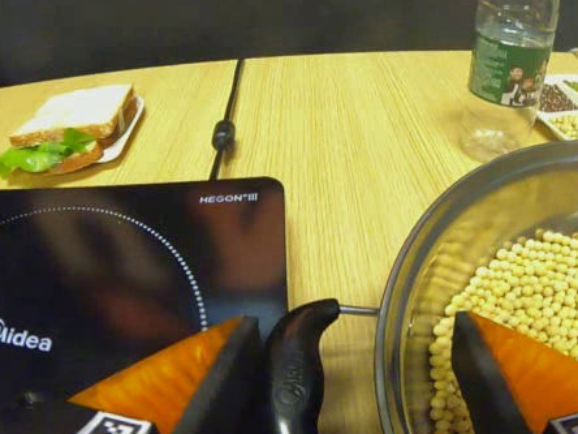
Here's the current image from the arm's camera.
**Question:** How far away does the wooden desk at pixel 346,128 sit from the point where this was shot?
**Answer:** About 390 millimetres

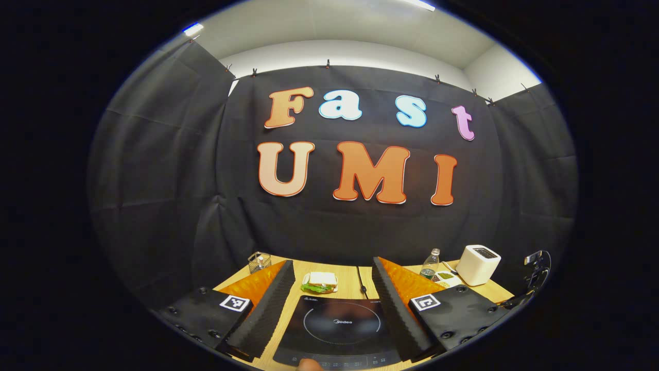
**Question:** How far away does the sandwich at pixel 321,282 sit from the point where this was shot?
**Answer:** About 521 millimetres

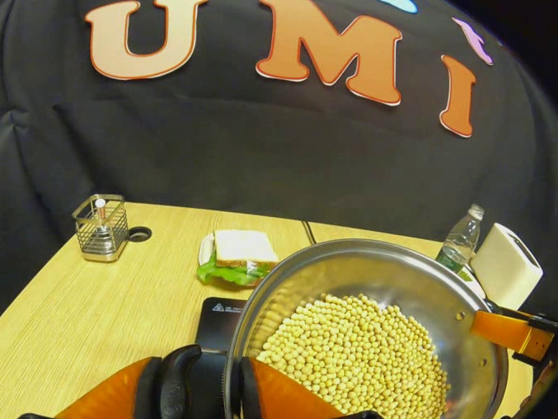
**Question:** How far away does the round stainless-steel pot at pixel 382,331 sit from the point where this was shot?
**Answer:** About 225 millimetres

